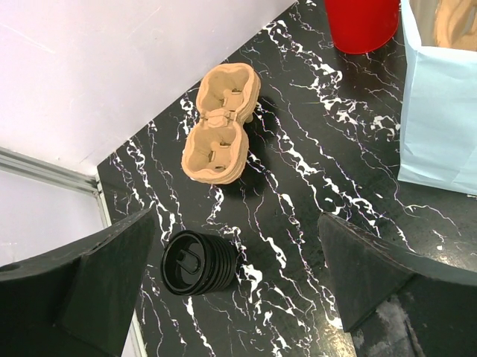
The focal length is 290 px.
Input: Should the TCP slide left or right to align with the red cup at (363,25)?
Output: In this image, the red cup at (363,25) sits on the gripper's right.
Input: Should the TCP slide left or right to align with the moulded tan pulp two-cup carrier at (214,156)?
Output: In this image, the moulded tan pulp two-cup carrier at (214,156) sits on the gripper's left.
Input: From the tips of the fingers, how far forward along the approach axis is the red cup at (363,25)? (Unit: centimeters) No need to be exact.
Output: The approach-axis offset between the TCP and the red cup at (363,25) is 38 centimeters.
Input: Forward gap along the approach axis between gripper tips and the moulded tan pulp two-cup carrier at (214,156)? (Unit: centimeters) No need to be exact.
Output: The moulded tan pulp two-cup carrier at (214,156) lies ahead of the gripper tips, along the gripper axis, by 28 centimeters.
